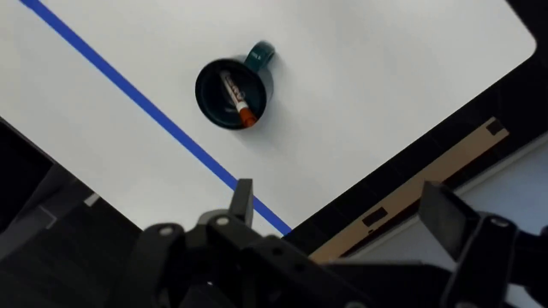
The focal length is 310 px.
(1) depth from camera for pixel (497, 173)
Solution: about 1.327 meters
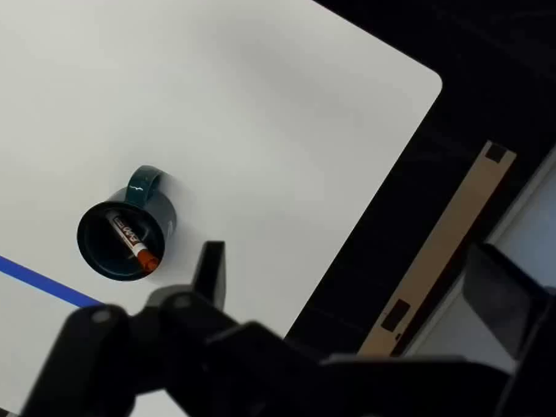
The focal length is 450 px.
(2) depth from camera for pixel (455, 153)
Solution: about 1.439 meters
